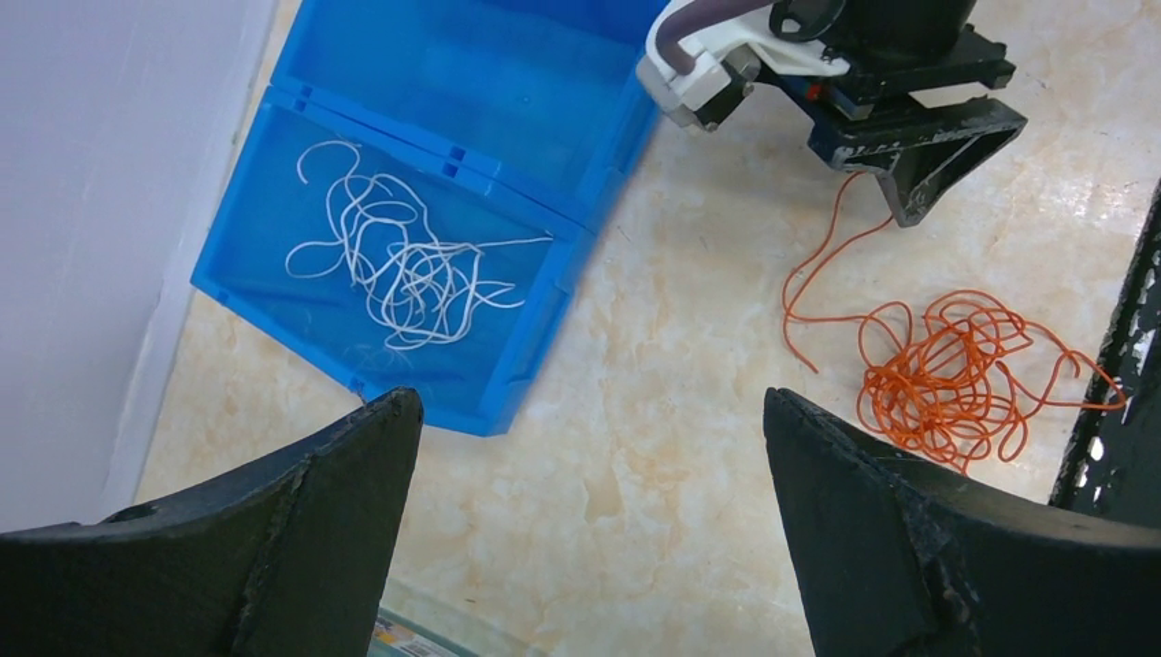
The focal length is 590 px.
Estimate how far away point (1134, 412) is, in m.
0.312
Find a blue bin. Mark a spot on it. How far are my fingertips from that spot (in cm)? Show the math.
Where the fingertips would meet: pixel (590, 405), depth ≈ 14.9 cm
Blue bin: pixel (485, 99), depth ≈ 47.3 cm
Ahead = object depth - fingertip depth = 47.3 - 14.9 = 32.4 cm
Right of the fingertips ≈ -8.4 cm
Down from the fingertips ≈ -20.3 cm
Distance = √(ahead² + right² + down²) = √(32.4² + (-8.4)² + (-20.3)²) = 39.1 cm
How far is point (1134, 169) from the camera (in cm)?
32.2
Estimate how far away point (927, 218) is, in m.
0.356
